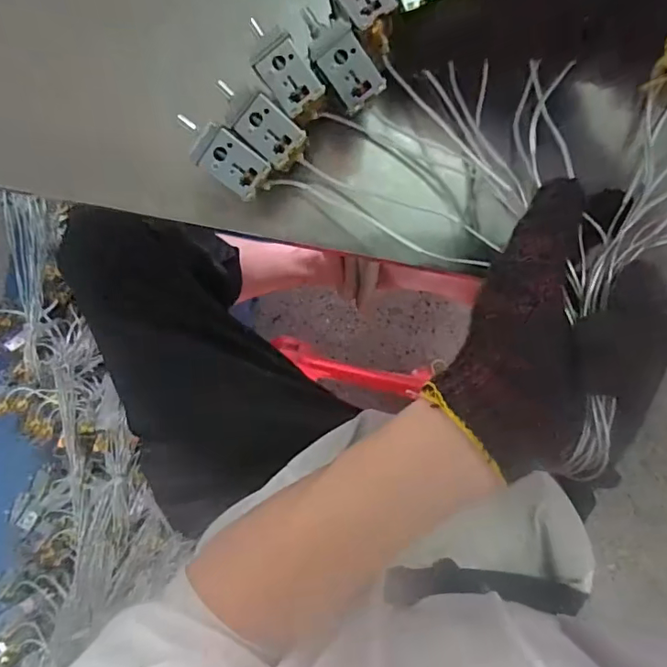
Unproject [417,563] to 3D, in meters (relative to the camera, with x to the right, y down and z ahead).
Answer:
(0.064, 0.176, 0.393)

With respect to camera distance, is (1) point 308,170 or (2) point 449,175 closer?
(1) point 308,170

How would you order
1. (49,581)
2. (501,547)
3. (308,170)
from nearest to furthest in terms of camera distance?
(308,170) → (501,547) → (49,581)

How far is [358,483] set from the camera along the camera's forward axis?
0.272 metres

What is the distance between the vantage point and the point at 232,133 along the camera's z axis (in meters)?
0.254

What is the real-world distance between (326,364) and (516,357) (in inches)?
25.70

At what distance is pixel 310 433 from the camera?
0.539m

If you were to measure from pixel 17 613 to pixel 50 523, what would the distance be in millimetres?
160

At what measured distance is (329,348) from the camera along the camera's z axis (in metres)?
1.123

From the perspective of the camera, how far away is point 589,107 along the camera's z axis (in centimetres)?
31.2

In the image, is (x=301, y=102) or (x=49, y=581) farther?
(x=49, y=581)

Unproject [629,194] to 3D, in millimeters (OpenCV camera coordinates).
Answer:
(169, -79, 293)

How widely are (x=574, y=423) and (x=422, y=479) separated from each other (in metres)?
0.081

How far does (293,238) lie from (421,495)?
169mm

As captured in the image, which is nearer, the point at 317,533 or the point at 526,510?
the point at 317,533

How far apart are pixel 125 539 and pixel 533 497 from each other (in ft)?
2.013

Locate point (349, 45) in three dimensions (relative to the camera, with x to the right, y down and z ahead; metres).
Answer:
(0.008, -0.142, 0.249)

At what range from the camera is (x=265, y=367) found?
53.5 cm

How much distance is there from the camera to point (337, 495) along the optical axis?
0.274 metres

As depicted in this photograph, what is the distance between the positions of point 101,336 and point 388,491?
0.367 meters

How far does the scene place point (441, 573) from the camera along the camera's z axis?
0.395 m

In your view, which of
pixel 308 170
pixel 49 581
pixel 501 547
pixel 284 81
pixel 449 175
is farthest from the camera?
pixel 49 581

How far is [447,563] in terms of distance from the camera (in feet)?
1.313
